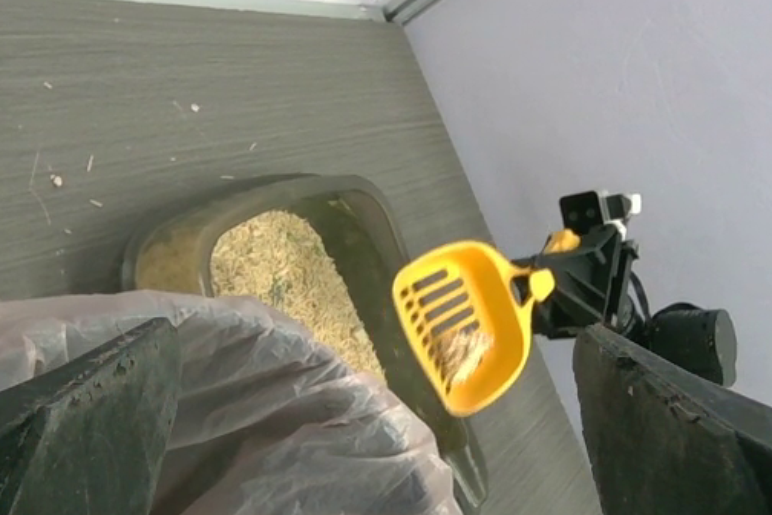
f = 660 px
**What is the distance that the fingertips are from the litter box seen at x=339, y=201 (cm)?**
42.6 centimeters.

